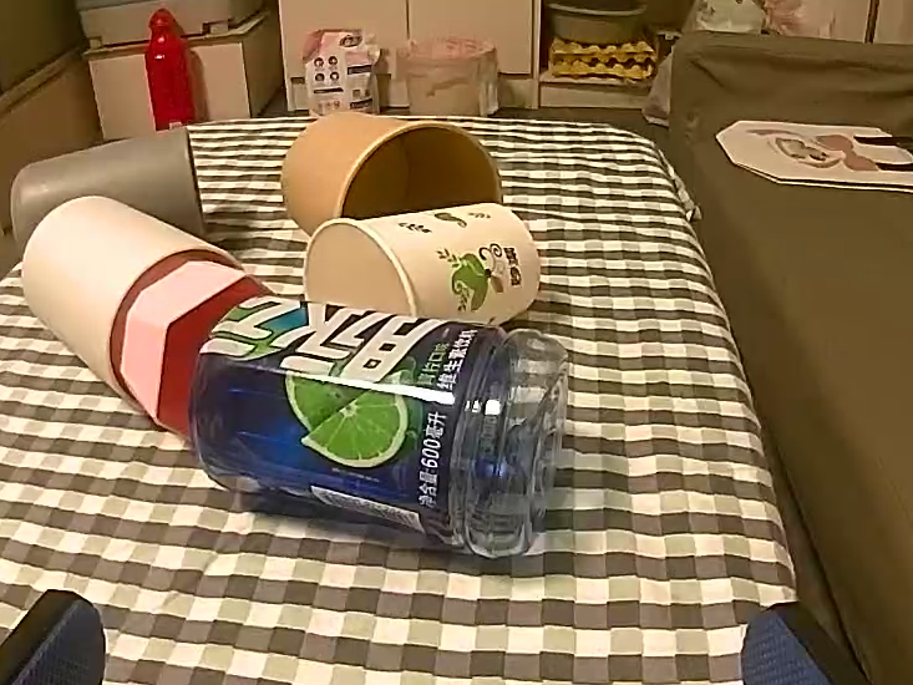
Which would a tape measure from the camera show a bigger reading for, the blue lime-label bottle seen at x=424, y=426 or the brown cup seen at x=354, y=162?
the brown cup
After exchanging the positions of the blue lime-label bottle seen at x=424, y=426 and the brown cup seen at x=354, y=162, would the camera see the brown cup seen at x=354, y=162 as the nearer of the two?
yes
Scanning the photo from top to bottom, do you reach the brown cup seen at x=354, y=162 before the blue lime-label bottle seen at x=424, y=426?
yes
